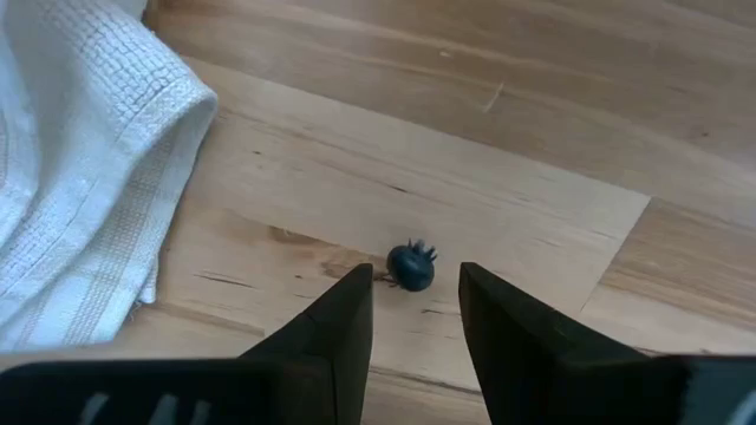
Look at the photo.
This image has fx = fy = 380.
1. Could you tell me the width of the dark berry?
about 1.3 centimeters
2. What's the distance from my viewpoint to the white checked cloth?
about 8.7 centimeters
